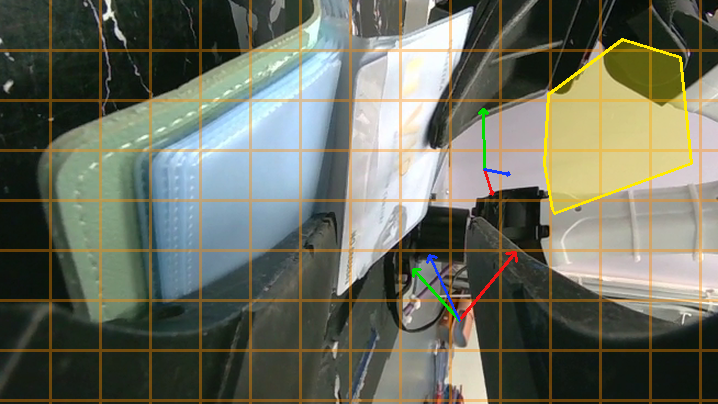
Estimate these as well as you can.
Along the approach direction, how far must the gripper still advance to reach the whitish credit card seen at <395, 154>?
approximately 0.7 in
